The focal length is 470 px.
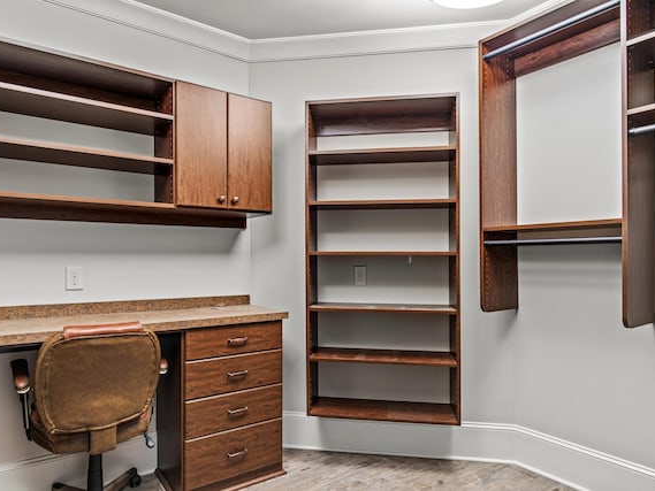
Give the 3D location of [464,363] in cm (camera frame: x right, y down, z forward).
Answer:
(81, 70, 281)

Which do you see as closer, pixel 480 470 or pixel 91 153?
pixel 91 153

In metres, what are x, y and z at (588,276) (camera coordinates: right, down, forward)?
(1.31, 0.16, 2.39)

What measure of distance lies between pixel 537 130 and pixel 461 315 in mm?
1117

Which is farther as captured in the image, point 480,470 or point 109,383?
point 480,470

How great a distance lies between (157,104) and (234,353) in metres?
1.40

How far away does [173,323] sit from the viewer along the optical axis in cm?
215

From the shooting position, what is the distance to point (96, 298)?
8.01ft

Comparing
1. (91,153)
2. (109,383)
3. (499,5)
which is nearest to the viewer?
(109,383)

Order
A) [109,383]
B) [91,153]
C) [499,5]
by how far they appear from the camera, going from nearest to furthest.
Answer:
[109,383] < [91,153] < [499,5]

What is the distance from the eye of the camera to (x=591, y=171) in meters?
2.39

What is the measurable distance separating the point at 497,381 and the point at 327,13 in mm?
2330

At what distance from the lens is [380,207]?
2788 millimetres

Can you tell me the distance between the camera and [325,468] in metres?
2.64

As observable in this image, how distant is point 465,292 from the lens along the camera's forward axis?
9.23ft

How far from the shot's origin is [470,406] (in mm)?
2803

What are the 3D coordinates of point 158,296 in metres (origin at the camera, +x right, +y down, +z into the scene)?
(-0.95, 0.29, 2.65)

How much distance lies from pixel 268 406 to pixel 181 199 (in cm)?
116

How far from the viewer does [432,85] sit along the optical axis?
113 inches

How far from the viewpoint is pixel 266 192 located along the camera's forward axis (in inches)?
105

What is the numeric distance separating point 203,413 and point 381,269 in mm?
1317

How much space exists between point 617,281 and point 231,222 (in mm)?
2101
